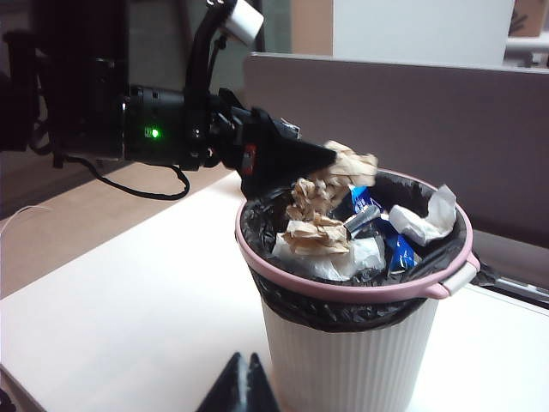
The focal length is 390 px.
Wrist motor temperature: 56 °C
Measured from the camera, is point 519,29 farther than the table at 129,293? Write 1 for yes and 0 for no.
1
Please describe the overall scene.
A white ribbed bin with a pink rim and a black liner stands on a white surface, filled with crumpled brown paper, white tissue and blue wrappers. A black robot arm with a small green light extends from the left, its gripper at the crumpled brown paper. A grey panel stands behind the bin.
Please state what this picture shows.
A black robot arm reaches over a lined waste bin that holds crumpled paper and wrappers.
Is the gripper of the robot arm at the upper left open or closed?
Closed, or nearly so
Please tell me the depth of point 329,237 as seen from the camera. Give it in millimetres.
I'd estimate 376 mm.
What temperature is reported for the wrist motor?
56 °C
